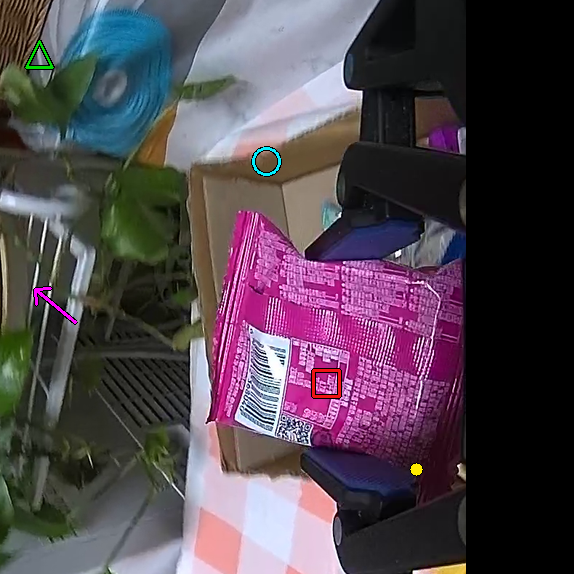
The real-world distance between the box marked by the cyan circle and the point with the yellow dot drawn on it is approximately 24.8 cm.
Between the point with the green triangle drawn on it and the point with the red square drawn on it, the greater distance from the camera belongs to the point with the green triangle drawn on it.
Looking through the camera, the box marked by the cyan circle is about 33.7 cm away.
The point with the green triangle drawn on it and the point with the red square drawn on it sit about 37.0 cm from each other.
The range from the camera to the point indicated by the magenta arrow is 35.5 cm.
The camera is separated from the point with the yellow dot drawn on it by 12.2 cm.
